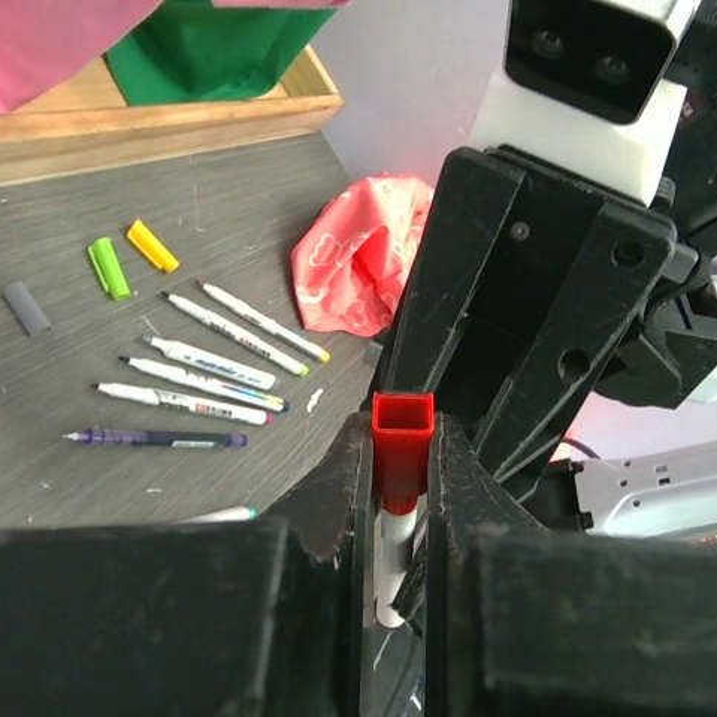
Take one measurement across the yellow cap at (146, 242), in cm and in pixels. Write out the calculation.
Actual size ~ 4.0 cm
Edges: (131, 227), (173, 269)
Size in pixels = sqrt((173 - 131)**2 + (269 - 227)**2) = 59 px
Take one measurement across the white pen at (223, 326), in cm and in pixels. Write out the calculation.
Actual size ~ 13.2 cm
Edges: (163, 292), (306, 372)
Size in pixels = sqrt((306 - 163)**2 + (372 - 292)**2) = 164 px
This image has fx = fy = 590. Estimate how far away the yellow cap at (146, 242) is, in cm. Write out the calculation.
Distance = focal length * actual size / size in pixels = 590 * 4.0 / 59 = 40.0 cm
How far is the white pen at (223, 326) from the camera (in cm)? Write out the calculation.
Distance = focal length * actual size / size in pixels = 590 * 13.2 / 164 = 47.5 cm
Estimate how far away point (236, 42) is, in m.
0.47
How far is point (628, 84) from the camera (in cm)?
15.2
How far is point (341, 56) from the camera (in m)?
0.70
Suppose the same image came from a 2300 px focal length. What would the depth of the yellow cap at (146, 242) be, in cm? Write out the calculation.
Distance = focal length * actual size / size in pixels = 2300 * 4.0 / 59 = 155.9 cm
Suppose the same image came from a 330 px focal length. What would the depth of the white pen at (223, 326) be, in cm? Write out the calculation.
Distance = focal length * actual size / size in pixels = 330 * 13.2 / 164 = 26.6 cm
